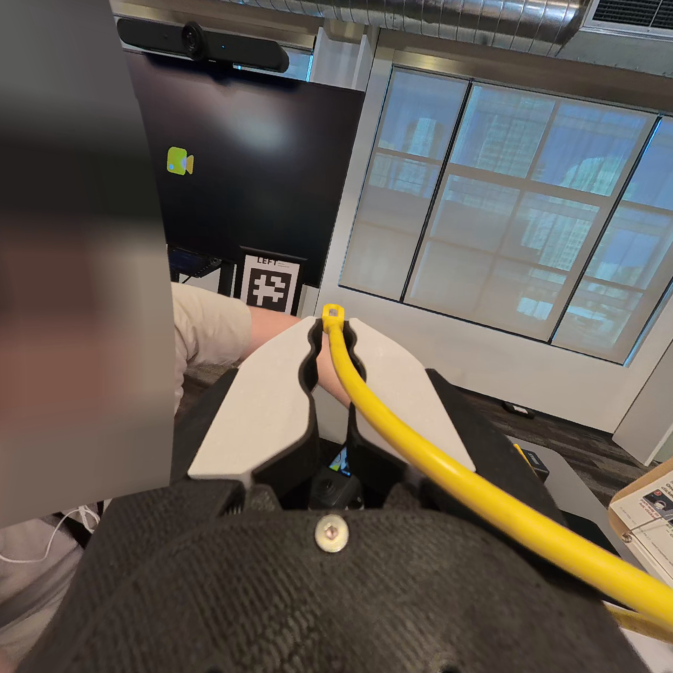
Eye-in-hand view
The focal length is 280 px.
**Question:** camera to the dark monitor @ (247, 175) distance pls
(Unit: meters)
**Answer:** 1.55 m

**Question:** the depth at the plug @ (333, 314)? (Unit: meters)
**Answer:** 0.14 m

**Question:** How far is the spot at (307, 140) from where the picture was taken? (Unit: meters)
**Answer:** 1.45 m

**Question:** Quick one: depth of the spot at (571, 370)? (Unit: meters)
**Answer:** 2.85 m

**Question:** Along the viewing direction, how far away is the spot at (17, 644)? (Unit: meters)
**Answer:** 0.30 m

**Question:** distance camera the spot at (451, 197)
(Unit: meters)
**Answer:** 2.75 m

